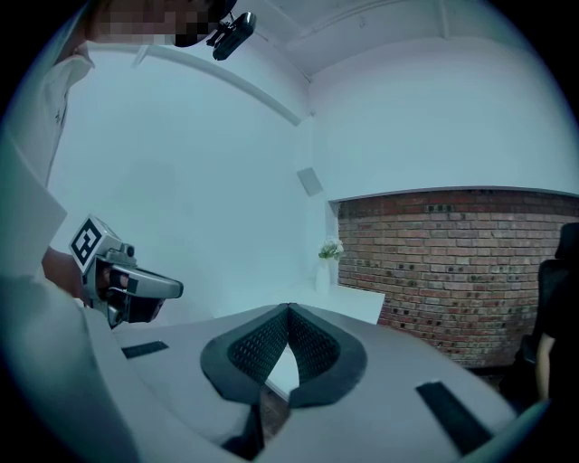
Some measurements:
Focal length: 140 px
foreground pick, the spot at pixel (310, 193) vs the white vase @ (323, 272):
the white vase @ (323, 272)
distance the spot at pixel (347, 215) to the spot at pixel (310, 193):
14.0 inches
depth at the spot at pixel (190, 133):
18.3 inches
lens-to-spot at pixel (253, 202) distance:
29.3 inches
nearest to cam (the spot at pixel (242, 192)|the spot at pixel (347, 215)):
the spot at pixel (242, 192)
depth of the spot at pixel (407, 223):
30.1 inches
